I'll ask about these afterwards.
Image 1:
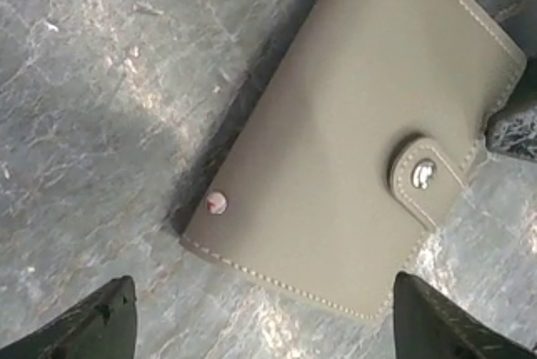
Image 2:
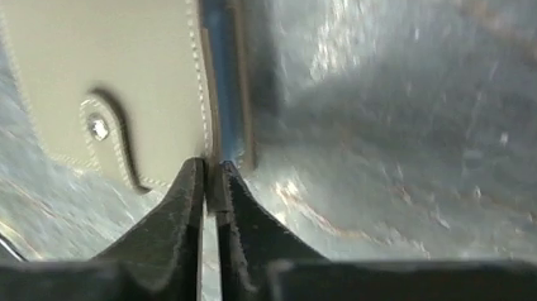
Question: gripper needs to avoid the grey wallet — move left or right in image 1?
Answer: left

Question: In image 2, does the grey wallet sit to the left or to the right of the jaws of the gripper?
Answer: left

